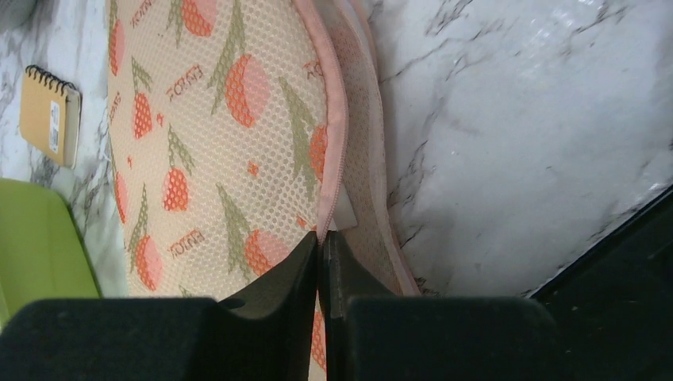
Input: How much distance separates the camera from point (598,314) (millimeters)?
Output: 137 mm
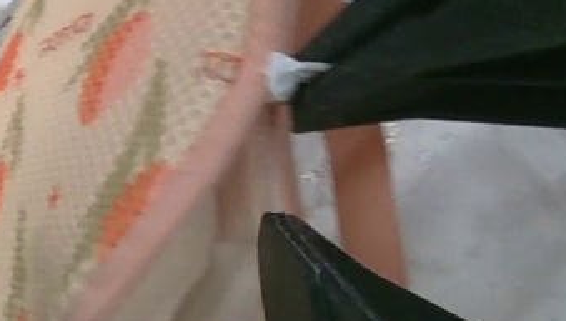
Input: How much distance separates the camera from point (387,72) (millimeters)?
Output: 138 mm
